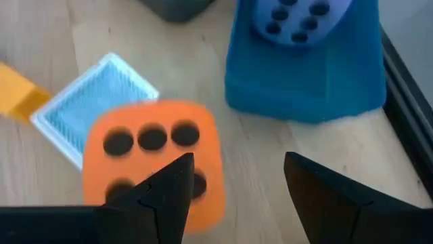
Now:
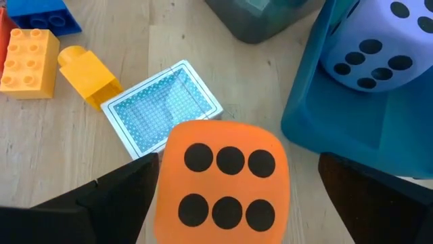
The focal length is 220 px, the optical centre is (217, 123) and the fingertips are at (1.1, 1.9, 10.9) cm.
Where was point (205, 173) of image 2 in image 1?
[127, 155]
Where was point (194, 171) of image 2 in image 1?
[116, 156]
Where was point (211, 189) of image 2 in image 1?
[135, 168]
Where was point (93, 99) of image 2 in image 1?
[20, 114]
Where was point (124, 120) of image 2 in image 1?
[59, 127]
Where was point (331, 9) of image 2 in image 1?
out of view
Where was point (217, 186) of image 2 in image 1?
[141, 164]
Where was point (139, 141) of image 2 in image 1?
[78, 145]
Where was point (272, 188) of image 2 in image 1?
[200, 154]
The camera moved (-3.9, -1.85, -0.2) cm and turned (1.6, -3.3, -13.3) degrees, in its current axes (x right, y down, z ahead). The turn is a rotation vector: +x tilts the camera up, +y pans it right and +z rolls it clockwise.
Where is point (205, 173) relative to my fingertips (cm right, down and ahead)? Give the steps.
In image 1: (127, 155)
Lens distortion: small
With the camera's turn undone = (127, 155) rotated by (-1.6, 3.3, 13.3) degrees = (136, 141)
Shift in x = 136 - 205 = -69 px
Pixels from centre = 136 - 217 = -81 px
Depth = (focal length * move right - pixels from centre * move ahead) / shift = (220 * (-3.9) - (-81) * (-0.2)) / (-69) = (-858 - 16.2) / (-69) = -874.2 / (-69) = 12.7 cm
Right of the camera = (x - centre x) * depth / focal length = (205 - 217) * 12.7 / 220 = -0.7 cm
Down from the camera = (y - centre y) * depth / focal length = (173 - 123) * 12.7 / 220 = 2.9 cm
From the fingertips = (right, down, depth) - fingertips = (-0.7, 2.9, 12.7) - (1.1, 1.9, 10.9) = (-1.8, 1.0, 1.8) cm
Between the fingers? maybe
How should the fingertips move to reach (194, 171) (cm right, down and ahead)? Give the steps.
In image 1: (116, 156)
Lens distortion: small
With the camera's turn undone = (116, 156) rotated by (-1.6, 3.3, 13.3) degrees = (125, 139)
Shift in x = 125 - 194 = -69 px
Pixels from centre = 125 - 217 = -92 px
Depth = (focal length * move right - pixels from centre * move ahead) / shift = (220 * (-3.9) - (-92) * (-0.2)) / (-69) = (-858 - 18.4) / (-69) = -876.4 / (-69) = 12.7 cm
Right of the camera = (x - centre x) * depth / focal length = (194 - 217) * 12.7 / 220 = -1.3 cm
Down from the camera = (y - centre y) * depth / focal length = (171 - 123) * 12.7 / 220 = 2.8 cm
From the fingertips = (right, down, depth) - fingertips = (-1.3, 2.8, 12.7) - (1.1, 1.9, 10.9) = (-2.4, 0.9, 1.8) cm
Between the fingers? maybe
